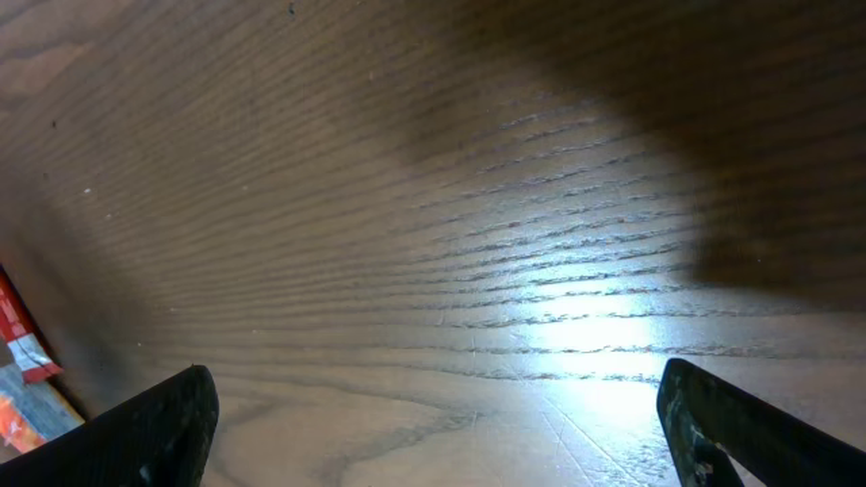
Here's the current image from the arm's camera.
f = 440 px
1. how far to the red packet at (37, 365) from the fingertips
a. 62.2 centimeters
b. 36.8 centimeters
b
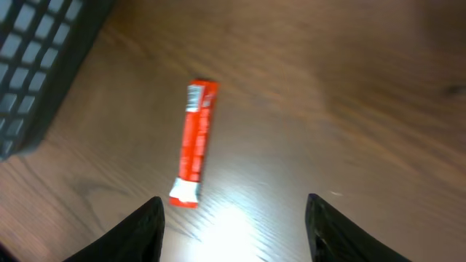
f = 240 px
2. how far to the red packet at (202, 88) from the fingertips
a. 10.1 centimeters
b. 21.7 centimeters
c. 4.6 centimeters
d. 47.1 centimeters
b
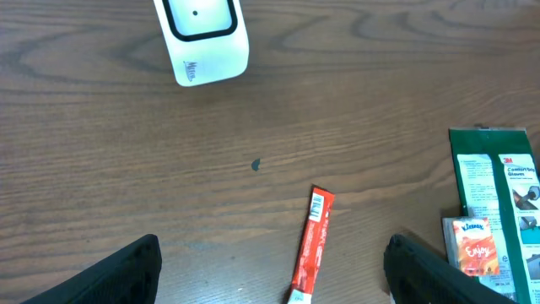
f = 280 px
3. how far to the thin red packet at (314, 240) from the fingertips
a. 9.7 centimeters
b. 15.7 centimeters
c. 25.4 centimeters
c
